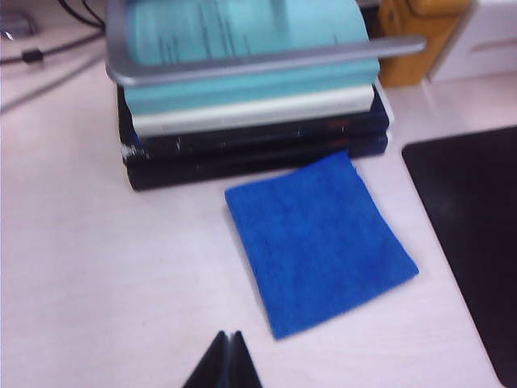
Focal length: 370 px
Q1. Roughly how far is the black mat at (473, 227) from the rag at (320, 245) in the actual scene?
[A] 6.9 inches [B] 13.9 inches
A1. A

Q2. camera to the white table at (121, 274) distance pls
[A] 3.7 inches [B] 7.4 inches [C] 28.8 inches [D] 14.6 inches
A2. D

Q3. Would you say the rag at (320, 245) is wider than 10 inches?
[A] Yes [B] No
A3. B

